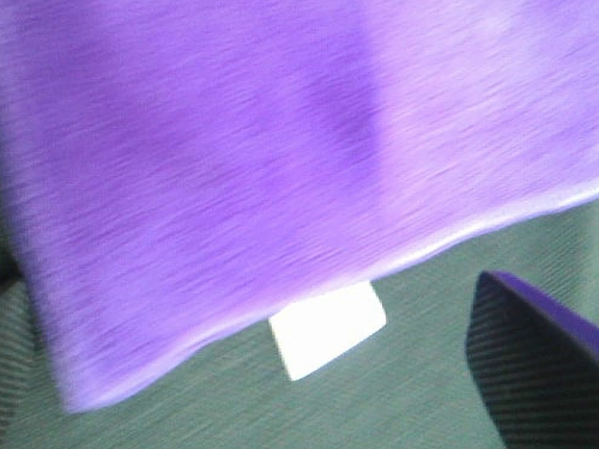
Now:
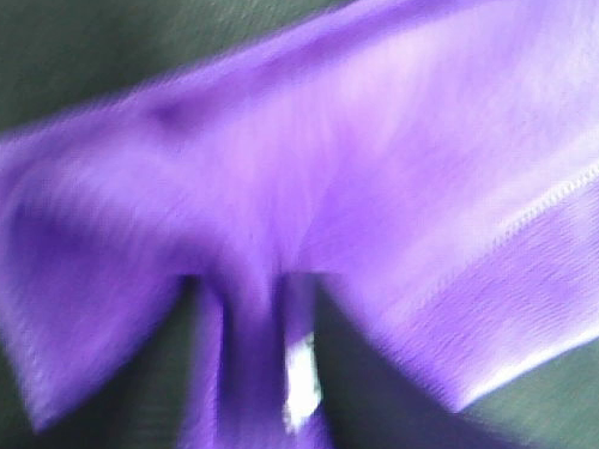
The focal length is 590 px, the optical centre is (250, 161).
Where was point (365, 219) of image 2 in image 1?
out of view
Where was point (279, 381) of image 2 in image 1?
moved
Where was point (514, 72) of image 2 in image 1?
out of view
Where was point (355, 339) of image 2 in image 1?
on the gripper
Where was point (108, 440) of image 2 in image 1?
on the gripper
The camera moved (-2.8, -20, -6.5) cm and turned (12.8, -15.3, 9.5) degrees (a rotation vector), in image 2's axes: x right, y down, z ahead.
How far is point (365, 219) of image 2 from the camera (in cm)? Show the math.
In image 1: out of view, so can't triangulate
Depth by eye ≈ 17.4 cm
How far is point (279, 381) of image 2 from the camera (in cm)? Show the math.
In image 1: it moved, so can't triangulate
Depth by eye ≈ 11.0 cm
